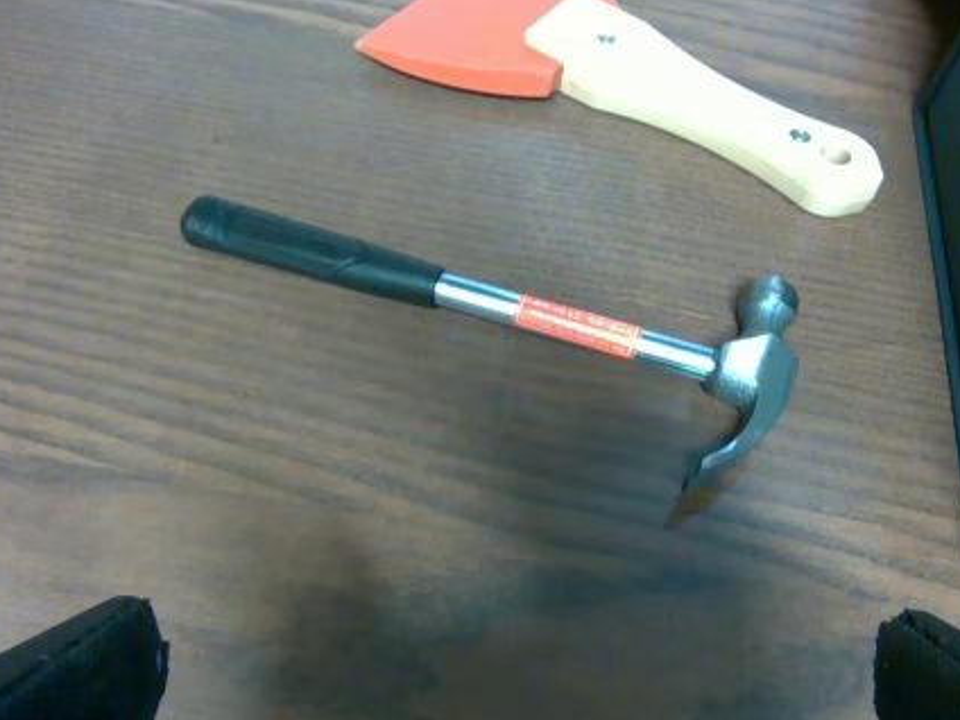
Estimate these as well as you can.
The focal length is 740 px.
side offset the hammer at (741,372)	right by 0.058 metres
